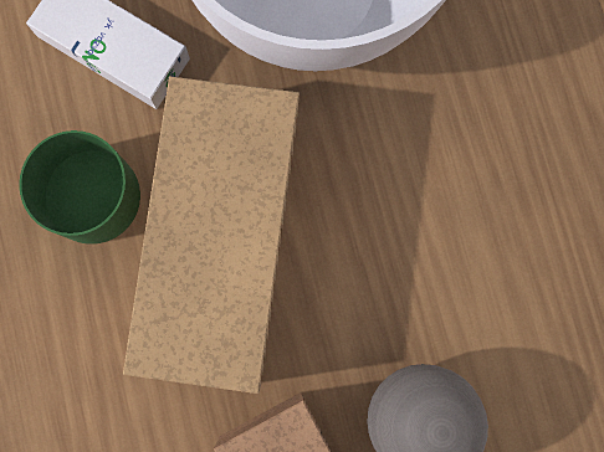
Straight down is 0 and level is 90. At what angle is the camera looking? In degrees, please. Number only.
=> 9
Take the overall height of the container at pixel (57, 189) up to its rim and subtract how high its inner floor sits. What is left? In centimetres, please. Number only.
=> 4
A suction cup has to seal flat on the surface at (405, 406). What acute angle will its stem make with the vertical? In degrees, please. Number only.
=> 39
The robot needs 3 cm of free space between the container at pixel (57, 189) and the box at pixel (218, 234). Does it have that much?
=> no
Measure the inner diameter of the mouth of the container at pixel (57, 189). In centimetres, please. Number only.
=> 6
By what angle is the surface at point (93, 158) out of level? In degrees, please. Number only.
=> 1
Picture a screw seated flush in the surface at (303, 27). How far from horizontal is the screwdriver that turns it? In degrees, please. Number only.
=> 90
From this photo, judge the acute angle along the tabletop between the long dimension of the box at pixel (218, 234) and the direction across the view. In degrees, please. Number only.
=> 83
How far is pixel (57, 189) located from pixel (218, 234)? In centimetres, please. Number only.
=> 13
